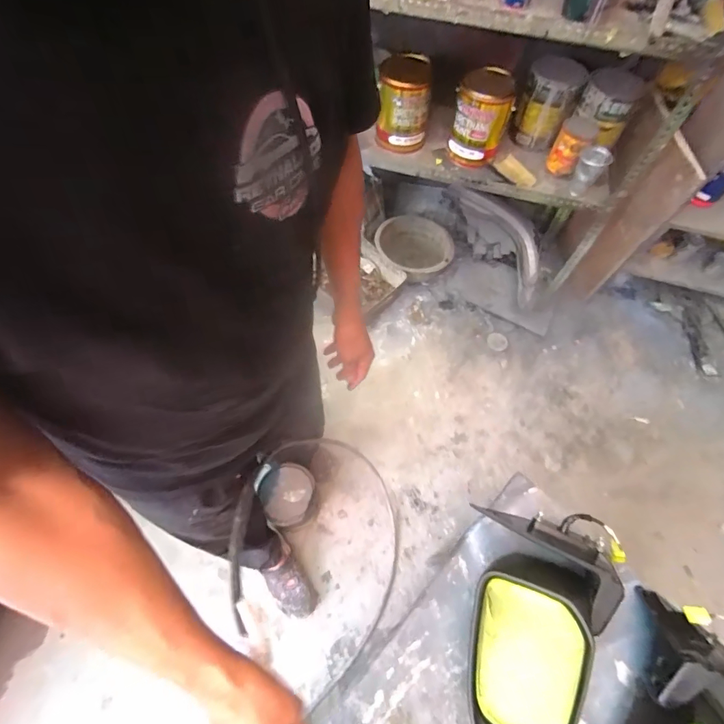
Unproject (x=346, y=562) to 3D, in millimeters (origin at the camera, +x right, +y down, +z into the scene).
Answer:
(-44, 593, 1188)

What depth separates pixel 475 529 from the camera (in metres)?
0.69

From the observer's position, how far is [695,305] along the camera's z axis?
161.7 cm

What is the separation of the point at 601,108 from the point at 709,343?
0.98m

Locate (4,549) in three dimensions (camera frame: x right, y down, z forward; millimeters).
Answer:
(-240, 126, 275)

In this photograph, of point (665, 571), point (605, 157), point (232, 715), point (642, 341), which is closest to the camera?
point (232, 715)

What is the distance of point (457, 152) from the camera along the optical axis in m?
1.18

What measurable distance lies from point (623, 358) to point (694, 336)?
288 mm

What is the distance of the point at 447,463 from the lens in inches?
51.74

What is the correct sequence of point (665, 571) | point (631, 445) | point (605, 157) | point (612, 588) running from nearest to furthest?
1. point (612, 588)
2. point (605, 157)
3. point (665, 571)
4. point (631, 445)

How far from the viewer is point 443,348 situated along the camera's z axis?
4.912 feet

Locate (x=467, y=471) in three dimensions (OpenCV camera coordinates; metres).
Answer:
(0.348, 0.360, 1.306)

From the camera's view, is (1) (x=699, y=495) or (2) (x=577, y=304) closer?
(1) (x=699, y=495)

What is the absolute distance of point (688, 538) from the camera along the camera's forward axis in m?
1.22

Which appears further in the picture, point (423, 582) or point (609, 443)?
point (609, 443)

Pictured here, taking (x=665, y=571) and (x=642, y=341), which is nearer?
(x=665, y=571)

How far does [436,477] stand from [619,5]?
4.253 feet

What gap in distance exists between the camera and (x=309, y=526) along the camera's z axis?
1.22m

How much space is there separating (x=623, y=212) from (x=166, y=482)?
59.36 inches

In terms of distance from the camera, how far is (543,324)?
1.50 meters

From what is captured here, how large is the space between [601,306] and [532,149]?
0.72m

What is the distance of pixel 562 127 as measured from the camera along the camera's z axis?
1135mm

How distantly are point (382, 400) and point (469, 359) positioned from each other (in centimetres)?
37.2
